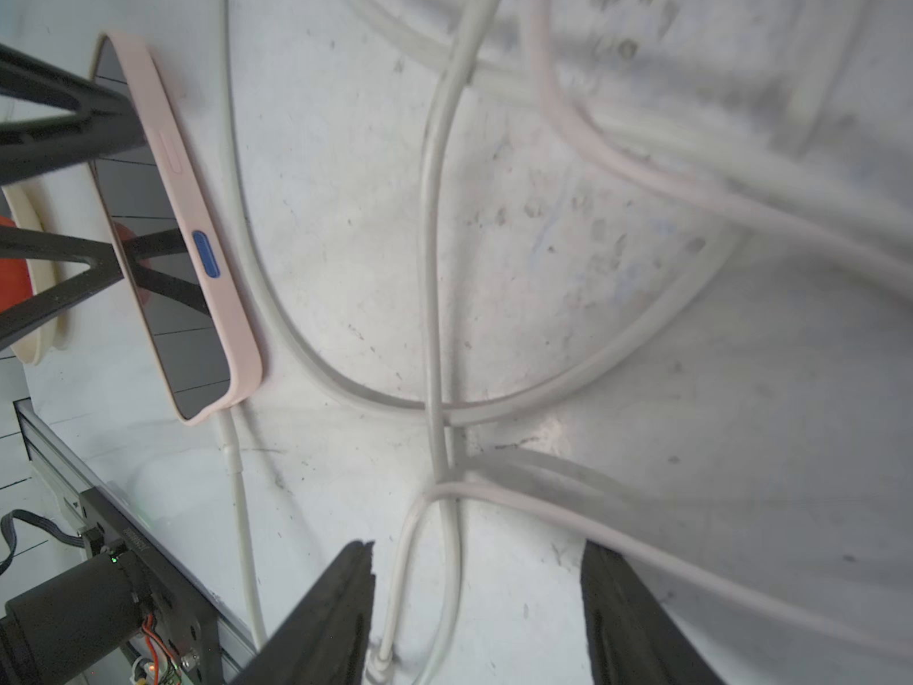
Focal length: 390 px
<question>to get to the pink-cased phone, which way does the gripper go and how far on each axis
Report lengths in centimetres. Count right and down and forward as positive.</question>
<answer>(-14.0, -11.3, +12.3)</answer>
